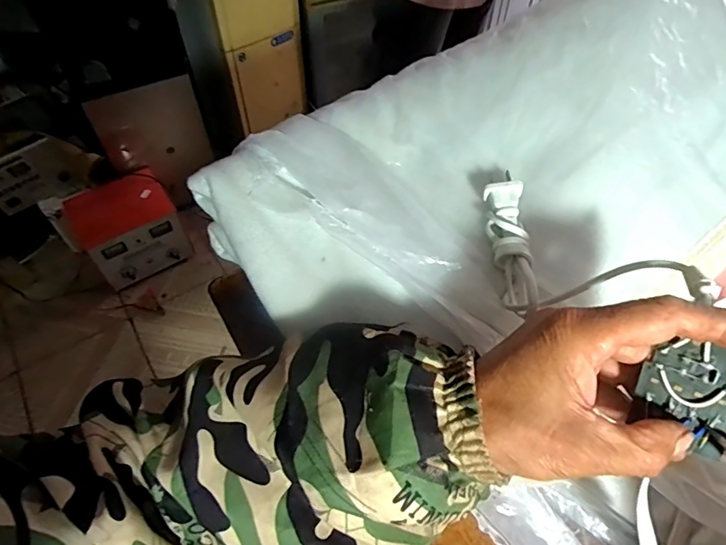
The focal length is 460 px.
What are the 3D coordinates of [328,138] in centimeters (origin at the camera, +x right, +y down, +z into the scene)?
(-2.7, -10.5, 36.6)

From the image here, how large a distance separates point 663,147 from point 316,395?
0.325 metres

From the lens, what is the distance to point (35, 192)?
1.178m

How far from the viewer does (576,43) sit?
39.1cm

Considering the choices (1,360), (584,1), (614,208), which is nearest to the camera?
(614,208)

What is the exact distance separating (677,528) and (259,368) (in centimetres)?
27.6

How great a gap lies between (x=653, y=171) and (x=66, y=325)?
1.404m

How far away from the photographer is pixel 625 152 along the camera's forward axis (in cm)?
35.6

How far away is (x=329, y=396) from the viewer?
0.257 m

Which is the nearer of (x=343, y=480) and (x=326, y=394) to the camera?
(x=343, y=480)

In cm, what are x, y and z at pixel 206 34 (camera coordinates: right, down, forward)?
(-41.0, -62.1, 120.4)

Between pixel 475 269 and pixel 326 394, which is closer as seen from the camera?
pixel 326 394

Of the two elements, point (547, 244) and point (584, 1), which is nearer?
point (547, 244)

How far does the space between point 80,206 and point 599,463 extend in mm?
1381

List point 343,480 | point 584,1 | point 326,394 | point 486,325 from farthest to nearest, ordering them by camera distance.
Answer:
point 584,1 → point 486,325 → point 326,394 → point 343,480

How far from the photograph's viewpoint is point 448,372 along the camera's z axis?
24.8 cm

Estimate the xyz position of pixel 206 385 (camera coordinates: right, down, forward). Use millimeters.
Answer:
(-101, 73, 299)

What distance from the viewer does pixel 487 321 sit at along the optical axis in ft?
1.003

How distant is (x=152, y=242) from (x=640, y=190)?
121.4 cm

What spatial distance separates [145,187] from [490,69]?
1152 mm

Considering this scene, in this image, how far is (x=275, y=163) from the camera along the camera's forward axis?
35.3 centimetres

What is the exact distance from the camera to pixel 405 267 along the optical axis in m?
0.319

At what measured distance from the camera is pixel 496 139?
37.0 cm
